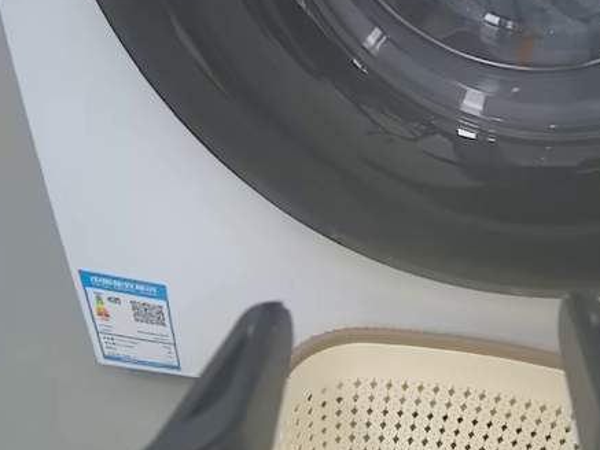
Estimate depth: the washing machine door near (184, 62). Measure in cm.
36.3
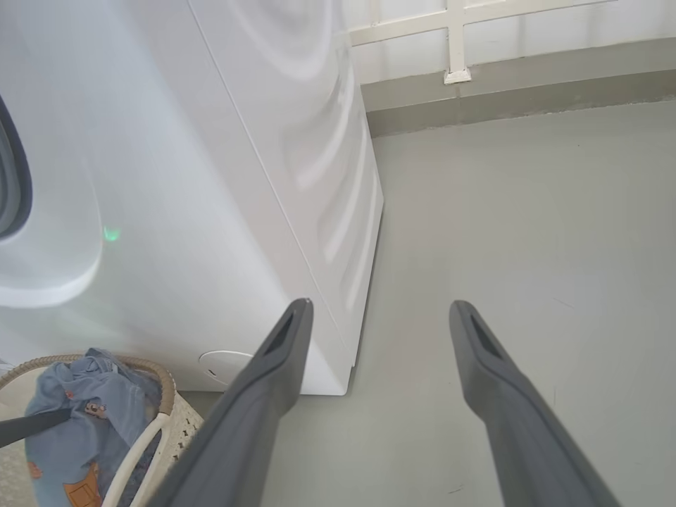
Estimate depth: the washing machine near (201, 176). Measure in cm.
21.4
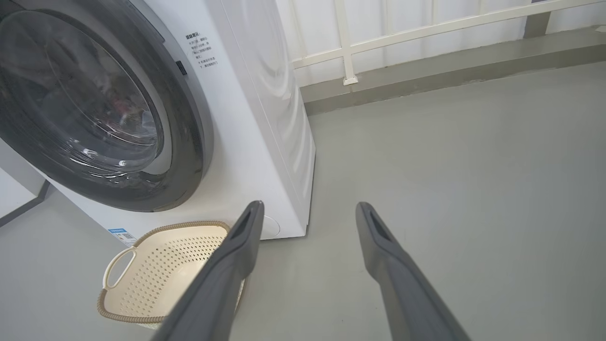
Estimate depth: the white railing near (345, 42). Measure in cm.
104.8
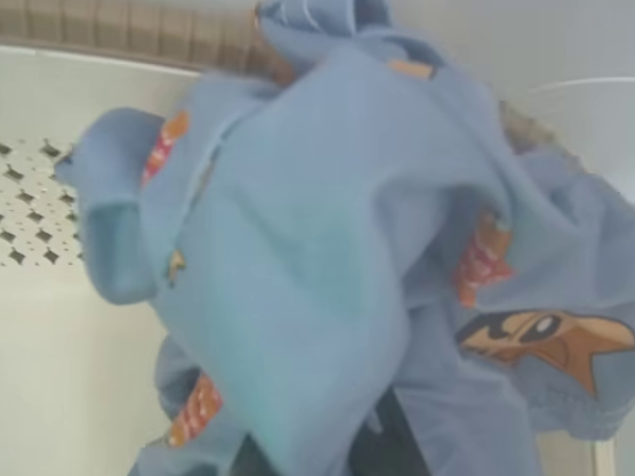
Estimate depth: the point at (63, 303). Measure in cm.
23.0
